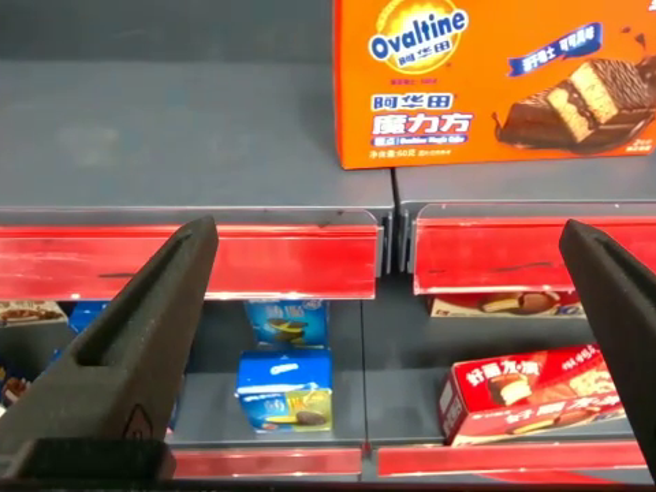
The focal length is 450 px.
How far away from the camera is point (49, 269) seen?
23.4cm

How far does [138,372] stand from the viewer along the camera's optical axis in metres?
0.077

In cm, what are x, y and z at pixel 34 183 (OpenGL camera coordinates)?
(-15.2, 3.2, -24.3)

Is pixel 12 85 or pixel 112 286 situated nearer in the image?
pixel 112 286

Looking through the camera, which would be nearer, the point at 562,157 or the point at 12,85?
the point at 562,157

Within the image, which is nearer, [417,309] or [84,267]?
[84,267]

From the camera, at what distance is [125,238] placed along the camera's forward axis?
224mm

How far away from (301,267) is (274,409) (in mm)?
305

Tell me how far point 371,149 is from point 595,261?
14.3cm

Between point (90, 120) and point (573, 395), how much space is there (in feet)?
1.615

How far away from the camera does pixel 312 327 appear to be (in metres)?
0.557

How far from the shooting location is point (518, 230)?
0.215 m

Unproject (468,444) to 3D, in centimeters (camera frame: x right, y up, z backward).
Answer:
(16.5, -23.4, -51.3)

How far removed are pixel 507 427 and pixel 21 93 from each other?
0.529 meters

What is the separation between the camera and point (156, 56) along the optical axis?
0.316 meters

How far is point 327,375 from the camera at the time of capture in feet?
1.488

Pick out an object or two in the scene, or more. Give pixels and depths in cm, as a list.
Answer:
- red price rail (282, 260): 22.6 cm

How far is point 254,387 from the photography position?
45.3 cm
